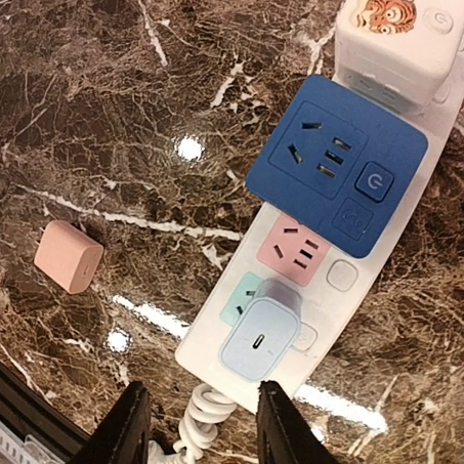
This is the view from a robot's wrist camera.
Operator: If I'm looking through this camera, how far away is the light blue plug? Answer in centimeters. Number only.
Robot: 15.3
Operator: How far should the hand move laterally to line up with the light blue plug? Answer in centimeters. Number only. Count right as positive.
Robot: 2.8
